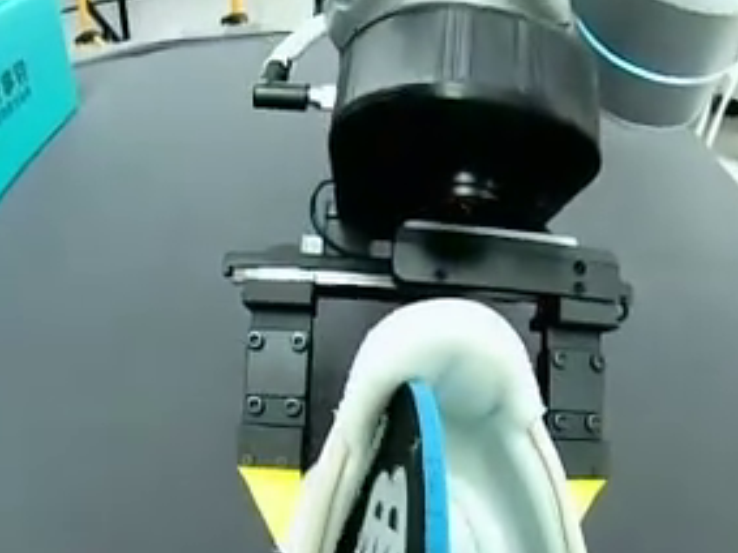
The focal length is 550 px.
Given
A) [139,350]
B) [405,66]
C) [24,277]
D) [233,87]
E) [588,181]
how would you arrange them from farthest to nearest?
[233,87]
[24,277]
[139,350]
[588,181]
[405,66]

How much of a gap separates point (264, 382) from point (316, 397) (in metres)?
0.085

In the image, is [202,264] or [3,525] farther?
[202,264]

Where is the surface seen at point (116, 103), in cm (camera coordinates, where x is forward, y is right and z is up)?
(54.1, -27.4, 20.4)

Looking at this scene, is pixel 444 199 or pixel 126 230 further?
pixel 126 230

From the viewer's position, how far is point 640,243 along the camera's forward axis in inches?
14.17

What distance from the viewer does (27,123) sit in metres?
0.441

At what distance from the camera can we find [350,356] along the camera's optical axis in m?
0.271

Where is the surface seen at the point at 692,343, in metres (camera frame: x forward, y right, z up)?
(0.288, 0.192, -0.031)

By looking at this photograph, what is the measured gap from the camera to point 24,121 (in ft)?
1.426

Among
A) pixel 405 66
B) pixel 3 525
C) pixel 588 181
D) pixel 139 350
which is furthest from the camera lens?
pixel 139 350

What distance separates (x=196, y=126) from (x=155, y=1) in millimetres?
2842

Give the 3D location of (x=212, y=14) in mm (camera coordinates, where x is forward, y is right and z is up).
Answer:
(2755, -881, 1504)

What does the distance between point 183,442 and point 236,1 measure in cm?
227.5

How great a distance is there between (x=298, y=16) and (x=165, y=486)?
299.3 cm

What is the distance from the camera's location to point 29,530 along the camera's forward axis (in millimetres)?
193

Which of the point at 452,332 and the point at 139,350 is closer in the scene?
the point at 452,332

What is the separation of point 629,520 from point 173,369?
0.751 ft

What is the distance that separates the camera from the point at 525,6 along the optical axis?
176mm

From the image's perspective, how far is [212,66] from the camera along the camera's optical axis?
1.984ft

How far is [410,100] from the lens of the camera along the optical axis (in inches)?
4.43

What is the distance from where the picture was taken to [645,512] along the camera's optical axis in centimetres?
20.5

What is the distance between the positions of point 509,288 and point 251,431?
0.299ft
